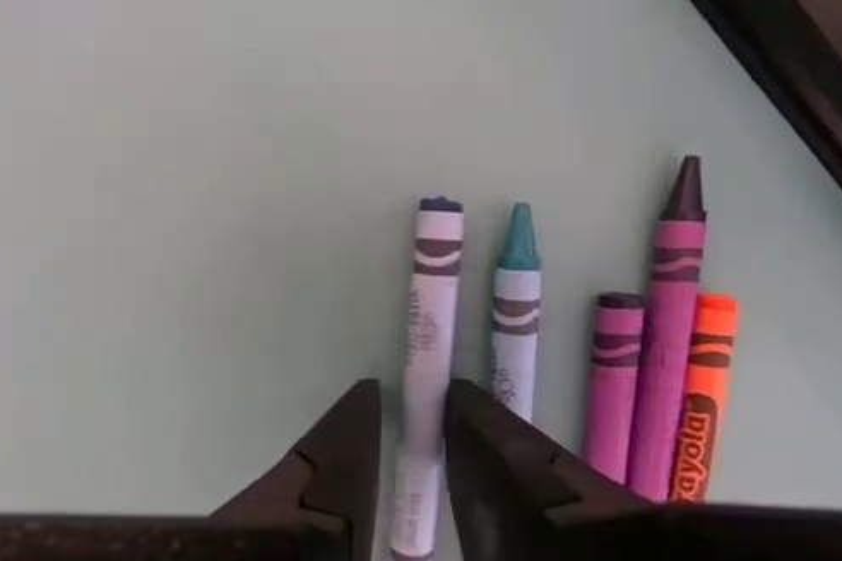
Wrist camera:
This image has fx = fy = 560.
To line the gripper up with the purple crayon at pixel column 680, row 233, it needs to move 4.5 centimeters right.
